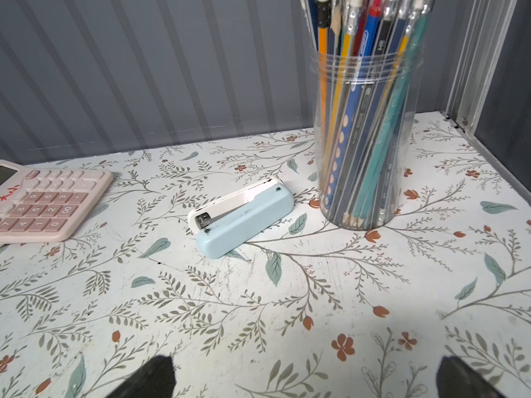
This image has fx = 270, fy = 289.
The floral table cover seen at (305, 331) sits 117 millimeters from the gripper's fingertips.
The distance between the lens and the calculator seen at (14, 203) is 319 millimeters.
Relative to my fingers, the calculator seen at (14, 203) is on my left.
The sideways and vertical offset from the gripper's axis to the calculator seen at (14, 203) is 340 millimeters left and 45 millimeters down.
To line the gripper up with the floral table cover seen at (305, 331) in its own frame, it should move 1 millimeter right and 79 millimeters down.
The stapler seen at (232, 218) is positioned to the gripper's left.
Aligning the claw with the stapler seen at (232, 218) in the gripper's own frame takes 68 millimeters left and 32 millimeters down.
